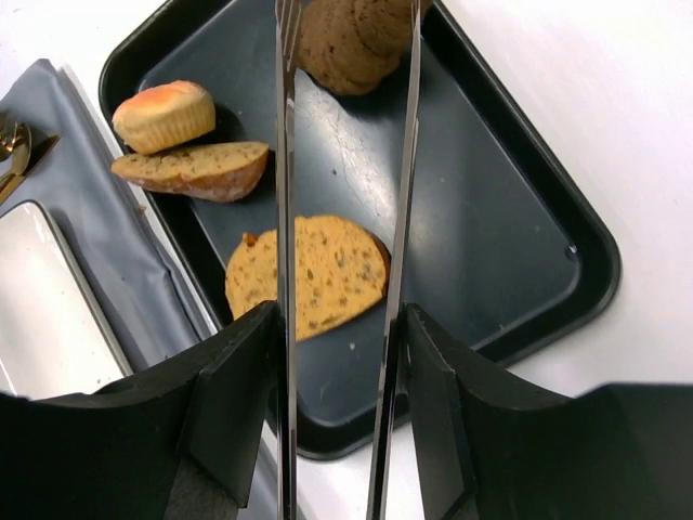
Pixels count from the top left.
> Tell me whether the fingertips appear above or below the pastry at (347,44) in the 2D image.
Below.
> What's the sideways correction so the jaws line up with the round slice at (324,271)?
Left: 1.5 centimeters.
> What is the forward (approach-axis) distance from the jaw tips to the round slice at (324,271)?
Roughly 8.8 centimeters.
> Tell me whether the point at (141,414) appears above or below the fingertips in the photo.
Below.
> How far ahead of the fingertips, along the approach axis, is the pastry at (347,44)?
Roughly 16.6 centimeters.
